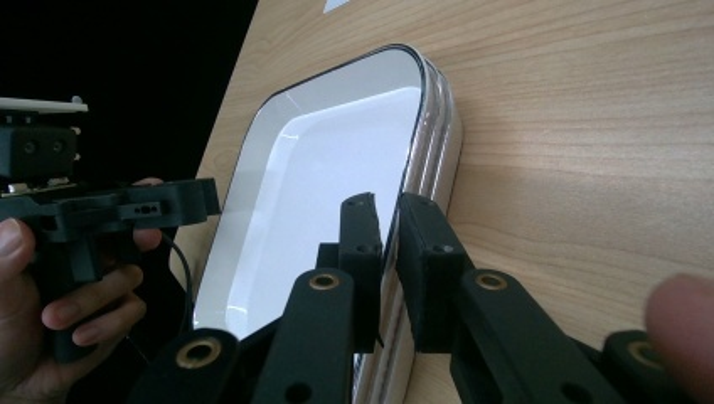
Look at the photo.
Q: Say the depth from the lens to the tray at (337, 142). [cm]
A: 19.4 cm
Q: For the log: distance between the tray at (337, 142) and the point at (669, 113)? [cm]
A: 13.6 cm
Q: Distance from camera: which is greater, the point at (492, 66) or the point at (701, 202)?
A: the point at (492, 66)
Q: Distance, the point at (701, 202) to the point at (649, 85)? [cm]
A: 3.5 cm
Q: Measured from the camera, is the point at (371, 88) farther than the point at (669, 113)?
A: yes
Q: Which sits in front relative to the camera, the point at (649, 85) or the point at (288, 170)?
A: the point at (649, 85)
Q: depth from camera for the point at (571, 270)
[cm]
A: 9.9 cm
